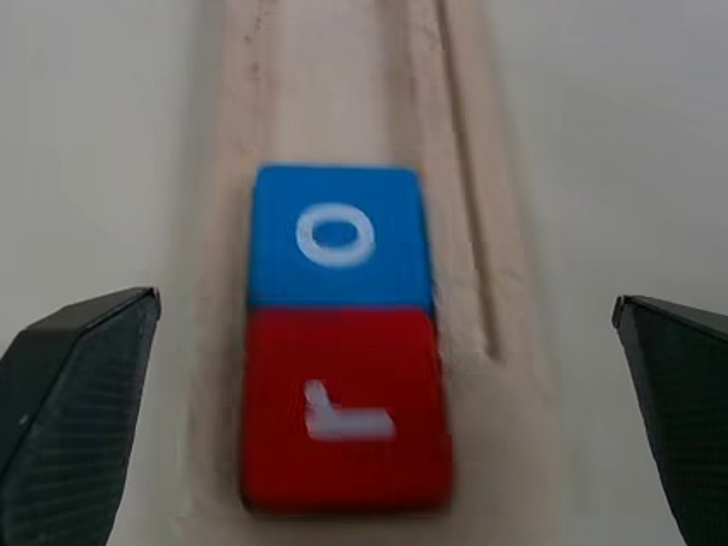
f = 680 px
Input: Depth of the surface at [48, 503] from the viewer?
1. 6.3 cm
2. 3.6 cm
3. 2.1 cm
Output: 1.
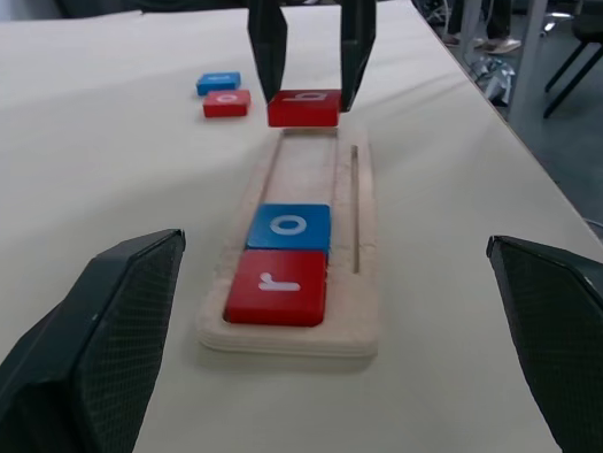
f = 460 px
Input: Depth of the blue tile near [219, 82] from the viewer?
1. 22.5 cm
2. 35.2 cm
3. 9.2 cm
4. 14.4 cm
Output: 2.
